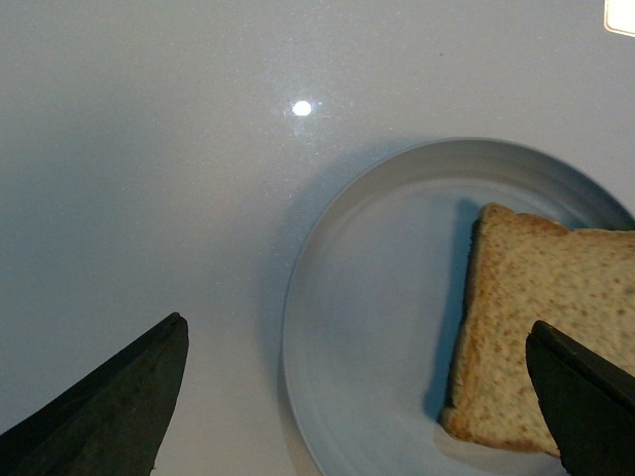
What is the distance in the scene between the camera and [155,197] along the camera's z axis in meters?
0.22

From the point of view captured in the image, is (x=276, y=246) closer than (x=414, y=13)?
Yes

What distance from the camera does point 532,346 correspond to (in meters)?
0.10

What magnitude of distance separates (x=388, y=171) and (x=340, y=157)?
0.03 metres

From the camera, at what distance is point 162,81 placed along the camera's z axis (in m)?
0.23

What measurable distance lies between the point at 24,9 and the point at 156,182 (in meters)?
0.13

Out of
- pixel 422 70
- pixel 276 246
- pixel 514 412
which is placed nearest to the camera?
pixel 514 412

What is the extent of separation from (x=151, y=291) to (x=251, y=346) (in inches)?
2.26

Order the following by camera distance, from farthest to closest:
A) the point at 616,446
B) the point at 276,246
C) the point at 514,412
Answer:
the point at 276,246
the point at 514,412
the point at 616,446

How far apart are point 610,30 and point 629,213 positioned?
0.14 m

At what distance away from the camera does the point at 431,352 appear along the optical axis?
0.666ft

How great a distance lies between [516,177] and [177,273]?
18.8 cm

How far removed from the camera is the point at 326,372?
196 millimetres

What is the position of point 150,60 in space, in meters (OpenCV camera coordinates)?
(-0.095, -0.101, 0.234)

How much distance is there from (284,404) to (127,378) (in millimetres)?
133

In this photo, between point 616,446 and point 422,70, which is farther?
point 422,70

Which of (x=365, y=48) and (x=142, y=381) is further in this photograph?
(x=365, y=48)

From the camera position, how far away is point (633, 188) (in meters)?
0.24

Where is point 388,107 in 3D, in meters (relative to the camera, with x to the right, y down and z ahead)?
(0.041, -0.076, 0.239)

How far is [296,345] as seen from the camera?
0.20 m

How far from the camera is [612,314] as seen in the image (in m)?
0.18

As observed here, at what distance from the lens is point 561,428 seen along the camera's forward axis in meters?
0.09

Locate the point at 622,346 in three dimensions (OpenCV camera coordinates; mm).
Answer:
(136, 49, 181)
